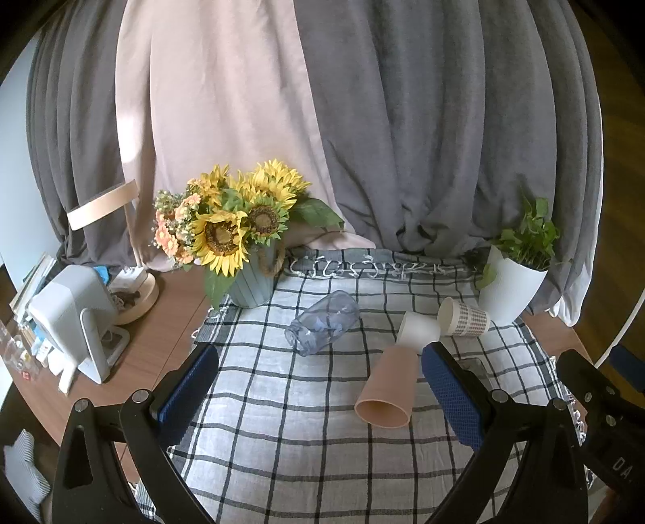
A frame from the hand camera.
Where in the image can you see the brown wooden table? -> (x=161, y=334)
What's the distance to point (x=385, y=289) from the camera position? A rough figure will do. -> Maybe 53 cm.
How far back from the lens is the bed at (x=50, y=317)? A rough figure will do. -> I don't see the bed anywhere in the frame.
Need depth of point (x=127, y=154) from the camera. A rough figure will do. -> 43 cm.
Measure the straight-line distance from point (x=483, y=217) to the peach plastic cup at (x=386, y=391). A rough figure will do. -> Roughly 51 cm in a straight line.
